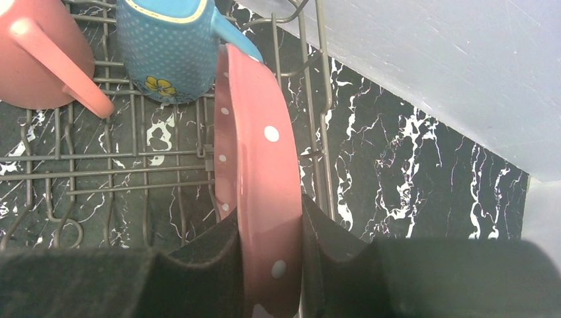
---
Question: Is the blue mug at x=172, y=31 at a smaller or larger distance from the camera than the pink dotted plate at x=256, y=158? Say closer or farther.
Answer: farther

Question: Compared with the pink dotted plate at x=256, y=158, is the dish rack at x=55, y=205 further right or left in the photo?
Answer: left

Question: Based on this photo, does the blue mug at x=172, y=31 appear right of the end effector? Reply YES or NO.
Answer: NO.

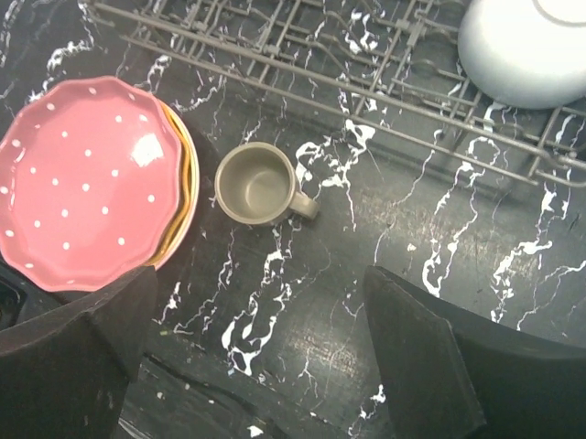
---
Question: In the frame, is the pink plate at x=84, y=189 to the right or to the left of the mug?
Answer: left

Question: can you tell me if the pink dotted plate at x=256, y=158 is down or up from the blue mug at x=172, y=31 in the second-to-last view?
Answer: down

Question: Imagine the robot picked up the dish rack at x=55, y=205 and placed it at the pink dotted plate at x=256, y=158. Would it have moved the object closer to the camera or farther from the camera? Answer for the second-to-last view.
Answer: closer

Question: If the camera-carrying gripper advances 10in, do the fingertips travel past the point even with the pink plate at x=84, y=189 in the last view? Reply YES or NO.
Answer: YES.

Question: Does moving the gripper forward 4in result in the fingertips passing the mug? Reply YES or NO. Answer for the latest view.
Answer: NO.

